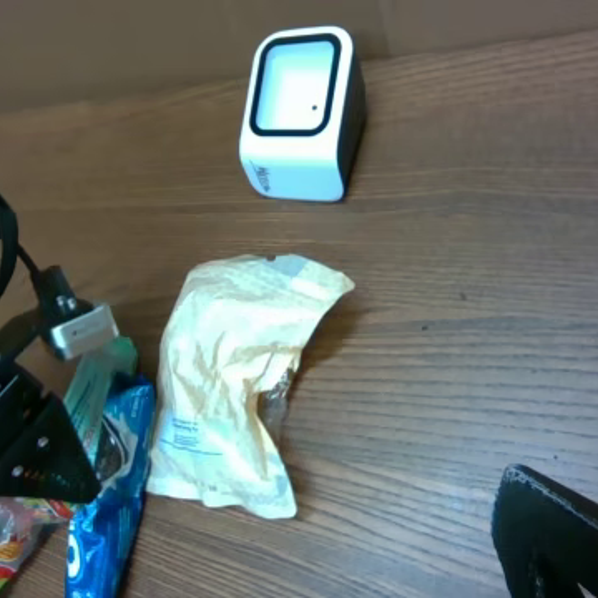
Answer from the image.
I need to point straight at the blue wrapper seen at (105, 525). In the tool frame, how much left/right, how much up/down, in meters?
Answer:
It's 0.095 m left and 0.251 m down.
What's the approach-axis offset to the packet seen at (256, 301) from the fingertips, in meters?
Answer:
Close to 0.289 m.
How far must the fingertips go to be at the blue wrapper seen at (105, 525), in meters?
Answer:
approx 0.347 m
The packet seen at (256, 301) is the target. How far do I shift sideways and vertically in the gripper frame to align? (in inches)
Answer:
The gripper should go 0.7 in right and 3.9 in down.
